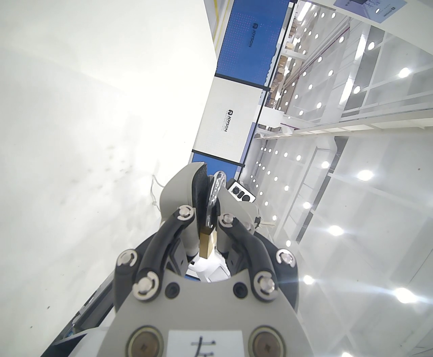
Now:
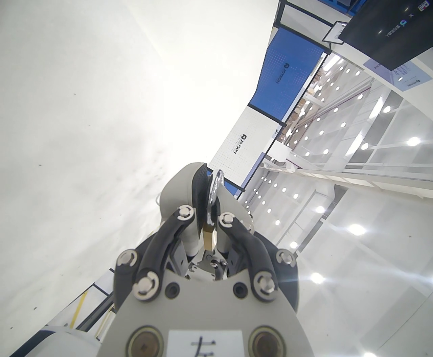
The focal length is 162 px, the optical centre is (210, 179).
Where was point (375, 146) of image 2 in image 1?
[368, 87]
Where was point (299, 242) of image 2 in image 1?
[312, 202]
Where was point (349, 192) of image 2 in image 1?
[350, 140]
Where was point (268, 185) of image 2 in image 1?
[269, 154]
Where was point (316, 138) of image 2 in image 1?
[306, 94]
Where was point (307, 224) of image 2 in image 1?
[315, 182]
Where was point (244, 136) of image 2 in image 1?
[230, 111]
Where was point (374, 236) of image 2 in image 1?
[383, 177]
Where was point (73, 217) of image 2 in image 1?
[49, 218]
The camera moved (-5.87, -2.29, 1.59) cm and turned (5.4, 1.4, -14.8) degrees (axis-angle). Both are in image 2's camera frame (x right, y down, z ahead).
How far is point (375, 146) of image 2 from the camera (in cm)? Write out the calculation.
Same point in image 1: (368, 87)
Lens distortion: too large to triangulate
Depth by eye: about 381.6 cm
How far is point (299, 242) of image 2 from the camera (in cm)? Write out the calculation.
Same point in image 1: (312, 202)
Lens distortion: small
Without the rotation = (312, 202) rotated by (-5.4, -1.4, 14.8) degrees = (298, 243)
Disparity in x = 298 - 299 = -1 px, too small to triangulate
Depth by eye: about 467.3 cm
